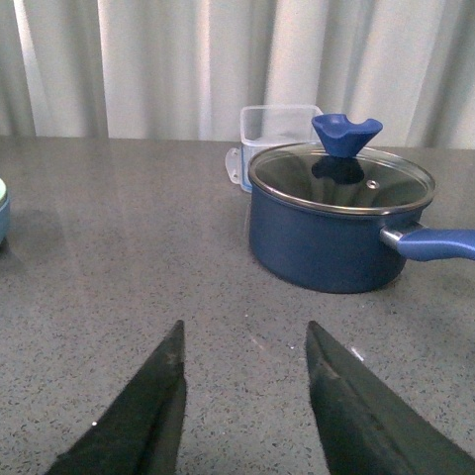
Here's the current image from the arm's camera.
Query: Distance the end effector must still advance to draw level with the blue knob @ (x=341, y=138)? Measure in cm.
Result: Approx. 26.5 cm
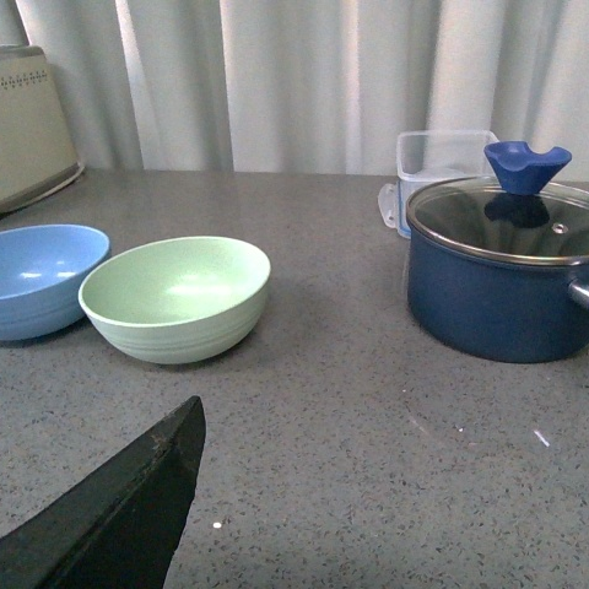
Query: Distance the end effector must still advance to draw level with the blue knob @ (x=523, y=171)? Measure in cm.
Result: Approx. 26.8 cm
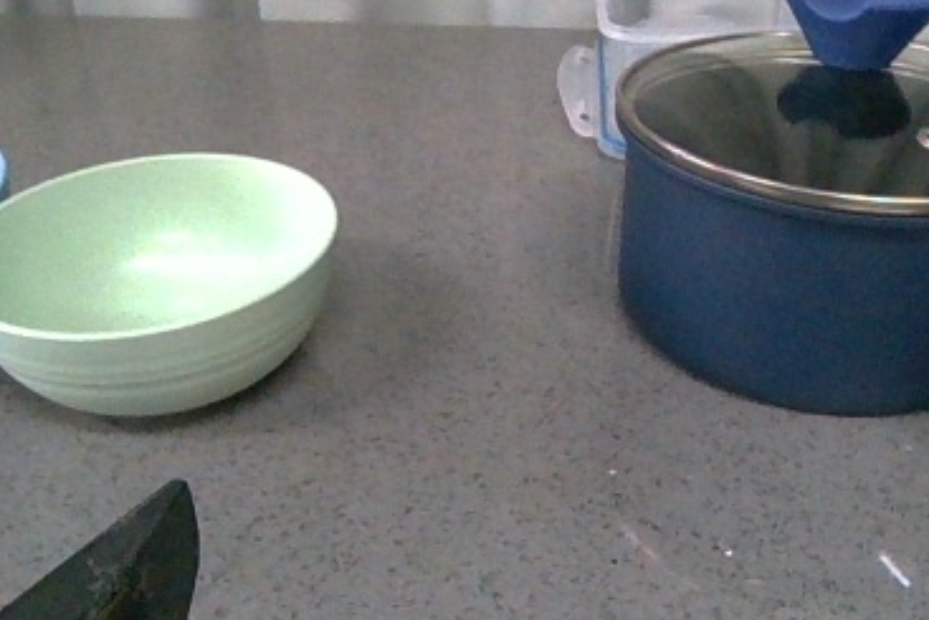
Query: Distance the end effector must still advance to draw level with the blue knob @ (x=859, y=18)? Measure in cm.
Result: Approx. 26.8 cm
